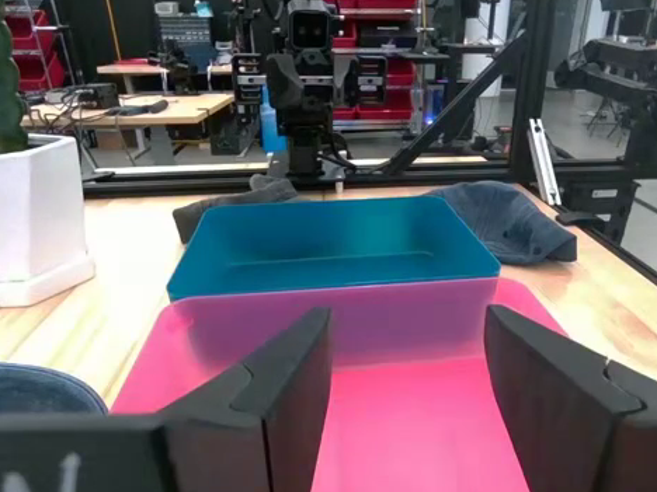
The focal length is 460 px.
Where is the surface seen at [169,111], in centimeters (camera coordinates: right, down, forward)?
(-68.5, -58.4, 204.4)

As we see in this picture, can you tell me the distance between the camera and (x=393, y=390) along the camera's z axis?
1.092 feet

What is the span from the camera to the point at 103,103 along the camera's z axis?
2.12 meters

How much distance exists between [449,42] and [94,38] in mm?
3454

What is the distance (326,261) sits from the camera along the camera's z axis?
0.53m

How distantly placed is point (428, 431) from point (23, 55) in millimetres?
5400

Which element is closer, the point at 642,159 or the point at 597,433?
the point at 597,433

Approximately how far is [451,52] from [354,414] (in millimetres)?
4431

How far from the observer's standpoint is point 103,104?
211.7 cm

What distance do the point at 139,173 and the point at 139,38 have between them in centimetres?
457.9

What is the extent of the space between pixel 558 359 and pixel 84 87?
8.236 feet

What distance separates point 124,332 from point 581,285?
44.9 centimetres

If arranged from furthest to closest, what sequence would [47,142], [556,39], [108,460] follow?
1. [556,39]
2. [47,142]
3. [108,460]

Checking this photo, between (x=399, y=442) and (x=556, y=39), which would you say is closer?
(x=399, y=442)

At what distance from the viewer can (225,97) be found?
2.48 m

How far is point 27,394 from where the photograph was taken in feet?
0.97

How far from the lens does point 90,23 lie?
4.59 meters

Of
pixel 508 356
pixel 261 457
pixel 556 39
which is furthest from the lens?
pixel 556 39

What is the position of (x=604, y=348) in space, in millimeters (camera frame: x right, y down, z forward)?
(233, 87, 361)

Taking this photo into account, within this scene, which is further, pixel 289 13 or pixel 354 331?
pixel 289 13

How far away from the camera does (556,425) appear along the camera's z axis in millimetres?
70

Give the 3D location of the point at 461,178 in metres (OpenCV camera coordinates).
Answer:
(0.229, -0.116, 0.766)

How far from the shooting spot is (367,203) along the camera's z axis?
0.51 metres
